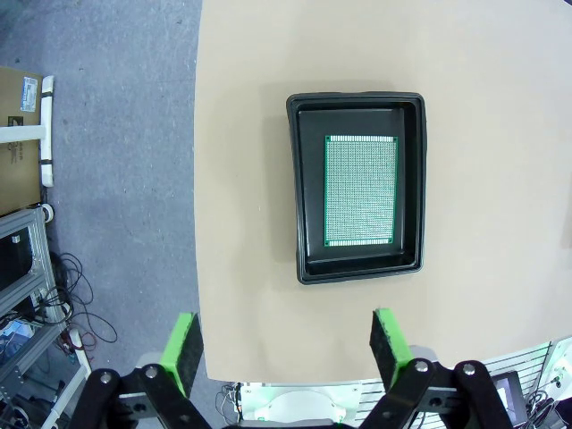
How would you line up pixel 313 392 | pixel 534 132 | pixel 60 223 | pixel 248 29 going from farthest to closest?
1. pixel 60 223
2. pixel 313 392
3. pixel 534 132
4. pixel 248 29

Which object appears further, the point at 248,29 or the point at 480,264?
the point at 480,264

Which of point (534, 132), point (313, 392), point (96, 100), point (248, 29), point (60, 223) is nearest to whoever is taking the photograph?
point (248, 29)

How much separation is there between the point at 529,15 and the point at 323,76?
0.33 m

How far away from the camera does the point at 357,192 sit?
0.34 metres

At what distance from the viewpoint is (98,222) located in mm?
1226

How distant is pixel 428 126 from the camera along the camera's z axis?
1.061 feet

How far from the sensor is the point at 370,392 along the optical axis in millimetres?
581

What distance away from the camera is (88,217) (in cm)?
121.8

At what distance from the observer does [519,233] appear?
362 mm

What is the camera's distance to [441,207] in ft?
1.14

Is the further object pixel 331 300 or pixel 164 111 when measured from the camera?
pixel 164 111

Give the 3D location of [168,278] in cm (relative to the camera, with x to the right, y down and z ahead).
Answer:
(-50.8, 25.8, 130.1)

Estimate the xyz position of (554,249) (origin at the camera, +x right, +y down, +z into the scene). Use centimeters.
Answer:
(41.6, 4.9, 37.4)

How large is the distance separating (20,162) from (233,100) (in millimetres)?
1247

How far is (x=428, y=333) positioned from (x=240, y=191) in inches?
12.24

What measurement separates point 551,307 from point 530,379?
1.416 feet

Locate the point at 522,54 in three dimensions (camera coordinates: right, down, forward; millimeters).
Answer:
(310, -216, 300)

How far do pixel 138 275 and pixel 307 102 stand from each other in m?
1.26

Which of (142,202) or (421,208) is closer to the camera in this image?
(421,208)

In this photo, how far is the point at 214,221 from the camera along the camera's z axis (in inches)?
13.38

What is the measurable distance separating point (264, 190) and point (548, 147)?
39.4 cm

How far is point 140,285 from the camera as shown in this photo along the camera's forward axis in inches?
51.43
